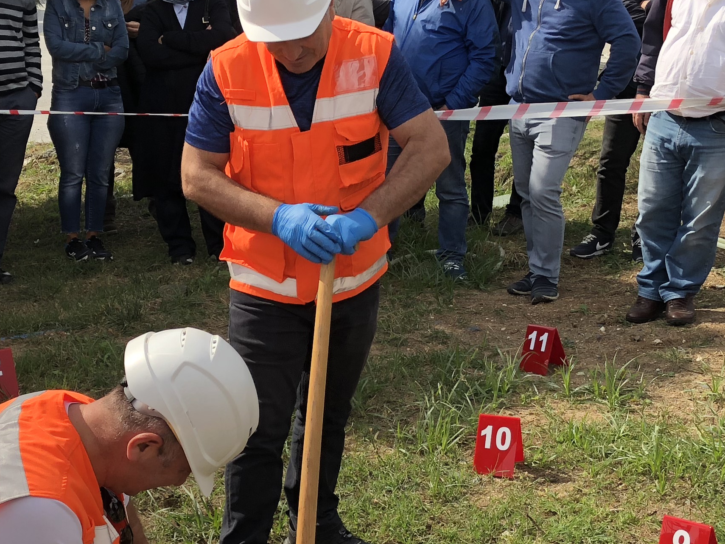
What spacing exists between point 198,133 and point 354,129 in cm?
47

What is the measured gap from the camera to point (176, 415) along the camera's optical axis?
95.5 inches

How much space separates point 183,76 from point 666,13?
319 centimetres

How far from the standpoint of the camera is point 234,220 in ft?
11.3

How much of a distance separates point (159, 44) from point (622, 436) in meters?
4.51

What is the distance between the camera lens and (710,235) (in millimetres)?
6418

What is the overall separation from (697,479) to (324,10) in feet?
7.81

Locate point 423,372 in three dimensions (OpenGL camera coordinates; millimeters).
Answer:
(295, -496, -5758)

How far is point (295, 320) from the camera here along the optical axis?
357 cm

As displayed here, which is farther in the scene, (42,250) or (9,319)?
(42,250)

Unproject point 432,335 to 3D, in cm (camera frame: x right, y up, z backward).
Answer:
(38, -35, -642)

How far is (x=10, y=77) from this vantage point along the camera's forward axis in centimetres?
730

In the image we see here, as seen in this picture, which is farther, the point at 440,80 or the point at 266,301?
the point at 440,80

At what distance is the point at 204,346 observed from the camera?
248 centimetres

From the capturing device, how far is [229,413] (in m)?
2.46

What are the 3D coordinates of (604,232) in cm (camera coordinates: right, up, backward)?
(165, 26, -811)

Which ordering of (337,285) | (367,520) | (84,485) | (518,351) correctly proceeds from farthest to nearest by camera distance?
(518,351), (367,520), (337,285), (84,485)

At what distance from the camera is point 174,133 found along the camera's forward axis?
8040mm

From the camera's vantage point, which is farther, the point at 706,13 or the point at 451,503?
the point at 706,13

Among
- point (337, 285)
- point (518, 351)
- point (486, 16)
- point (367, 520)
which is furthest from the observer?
point (486, 16)

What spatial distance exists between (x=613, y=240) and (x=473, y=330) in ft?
6.90

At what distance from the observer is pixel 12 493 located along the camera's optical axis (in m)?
2.31

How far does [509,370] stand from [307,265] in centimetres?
218
